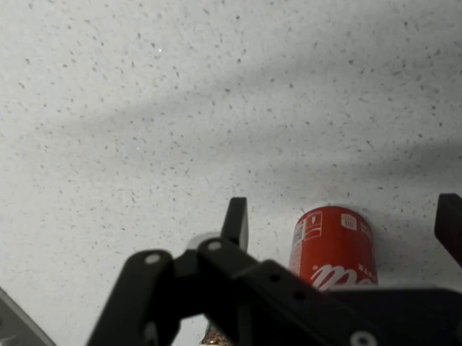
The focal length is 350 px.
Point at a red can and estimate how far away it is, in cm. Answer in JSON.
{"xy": [333, 255], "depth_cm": 20.7}
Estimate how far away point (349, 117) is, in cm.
21.0
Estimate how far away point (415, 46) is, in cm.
18.3
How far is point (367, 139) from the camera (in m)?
0.216
